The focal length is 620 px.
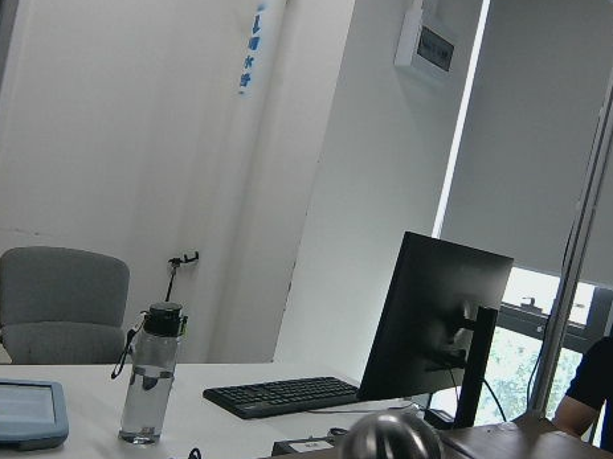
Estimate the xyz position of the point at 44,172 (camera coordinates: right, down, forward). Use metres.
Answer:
(-1.007, -0.217, 2.460)

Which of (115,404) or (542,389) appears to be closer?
(115,404)

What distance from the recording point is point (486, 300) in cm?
136.4

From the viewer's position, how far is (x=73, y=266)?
211.9 cm

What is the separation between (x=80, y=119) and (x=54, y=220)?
0.409m

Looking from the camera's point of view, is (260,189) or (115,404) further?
(260,189)

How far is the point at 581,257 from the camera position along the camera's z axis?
1279mm

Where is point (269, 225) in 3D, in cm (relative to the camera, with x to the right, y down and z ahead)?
(-15.0, -1.5, 253.6)

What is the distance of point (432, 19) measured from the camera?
8.781 feet

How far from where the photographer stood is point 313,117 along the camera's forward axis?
2.460 metres

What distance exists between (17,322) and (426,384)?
4.559 ft

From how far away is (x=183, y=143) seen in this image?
2.826 m

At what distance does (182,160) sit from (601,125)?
6.375 feet

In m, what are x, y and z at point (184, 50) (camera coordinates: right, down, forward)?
(-0.524, -0.772, 2.753)

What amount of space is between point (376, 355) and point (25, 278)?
1.382m

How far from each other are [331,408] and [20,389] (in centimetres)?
67.2

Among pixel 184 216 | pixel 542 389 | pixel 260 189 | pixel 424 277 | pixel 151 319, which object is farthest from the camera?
pixel 184 216

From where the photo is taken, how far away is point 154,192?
9.088ft

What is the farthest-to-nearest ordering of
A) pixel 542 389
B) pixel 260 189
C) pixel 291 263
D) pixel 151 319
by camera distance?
1. pixel 260 189
2. pixel 291 263
3. pixel 542 389
4. pixel 151 319

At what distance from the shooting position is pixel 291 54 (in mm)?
2586

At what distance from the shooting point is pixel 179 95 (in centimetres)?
277.3

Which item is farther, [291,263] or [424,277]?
[291,263]

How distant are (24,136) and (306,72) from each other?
109.7 centimetres
